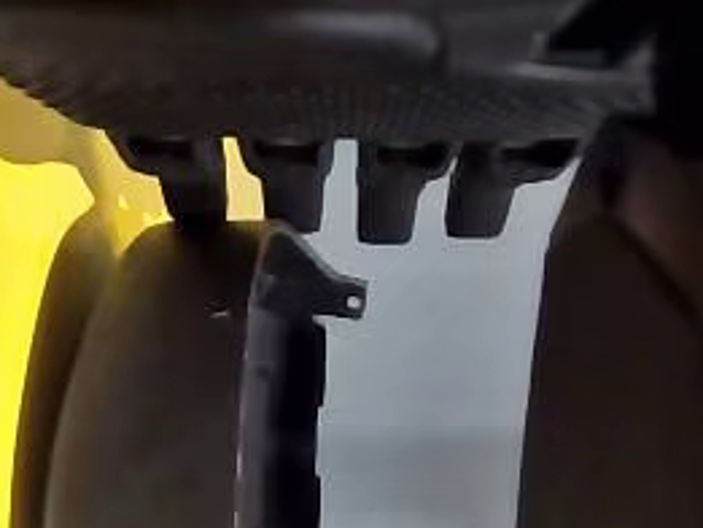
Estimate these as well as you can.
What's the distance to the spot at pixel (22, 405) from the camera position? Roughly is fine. 6 in.
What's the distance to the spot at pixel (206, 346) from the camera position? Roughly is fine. 6 in.
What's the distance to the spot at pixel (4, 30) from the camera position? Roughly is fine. 2 in.
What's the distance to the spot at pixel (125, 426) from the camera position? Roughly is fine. 5 in.
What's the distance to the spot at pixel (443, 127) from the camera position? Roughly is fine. 3 in.
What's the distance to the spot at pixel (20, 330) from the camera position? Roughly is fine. 6 in.
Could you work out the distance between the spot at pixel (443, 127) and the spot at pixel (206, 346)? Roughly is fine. 3 in.
